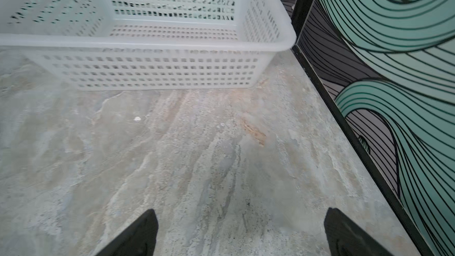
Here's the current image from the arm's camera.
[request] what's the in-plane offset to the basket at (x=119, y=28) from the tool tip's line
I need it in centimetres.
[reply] left: 24.7 centimeters / up: 8.3 centimeters
